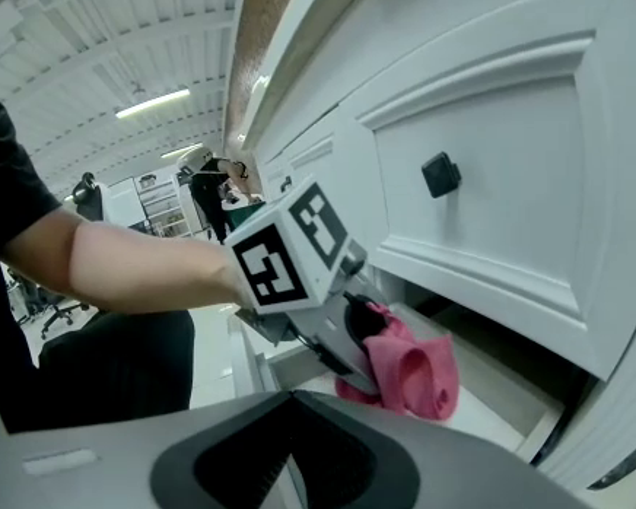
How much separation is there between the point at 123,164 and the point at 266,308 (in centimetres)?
675.9

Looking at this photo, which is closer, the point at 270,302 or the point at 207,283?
the point at 270,302

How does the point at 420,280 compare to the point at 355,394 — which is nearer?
the point at 355,394

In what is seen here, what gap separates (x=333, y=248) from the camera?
0.521 ft

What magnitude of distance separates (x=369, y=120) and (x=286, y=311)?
21.5cm

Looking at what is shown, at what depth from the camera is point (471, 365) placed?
21.1cm

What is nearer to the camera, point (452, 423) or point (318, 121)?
point (452, 423)

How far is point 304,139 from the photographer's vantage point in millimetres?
392

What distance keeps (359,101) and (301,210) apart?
0.177m

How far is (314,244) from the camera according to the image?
0.469 feet

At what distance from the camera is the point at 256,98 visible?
0.438 m

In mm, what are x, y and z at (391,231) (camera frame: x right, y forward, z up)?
(88, 262, 29)

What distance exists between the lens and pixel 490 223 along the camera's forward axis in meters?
0.149

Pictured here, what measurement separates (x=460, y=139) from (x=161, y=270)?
0.288 meters

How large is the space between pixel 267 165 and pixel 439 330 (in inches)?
25.95

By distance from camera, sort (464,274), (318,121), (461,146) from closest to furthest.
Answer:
(461,146) → (464,274) → (318,121)

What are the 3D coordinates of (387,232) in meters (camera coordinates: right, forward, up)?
(0.085, 0.269, 0.028)

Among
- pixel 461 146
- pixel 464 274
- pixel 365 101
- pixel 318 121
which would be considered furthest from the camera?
pixel 318 121

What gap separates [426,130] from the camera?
0.569 ft

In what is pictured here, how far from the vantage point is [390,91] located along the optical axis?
0.186 metres

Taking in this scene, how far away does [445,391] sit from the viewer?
5.78 inches

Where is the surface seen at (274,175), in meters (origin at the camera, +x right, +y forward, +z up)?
(-0.126, 0.651, 0.241)

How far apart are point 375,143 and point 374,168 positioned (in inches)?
1.11
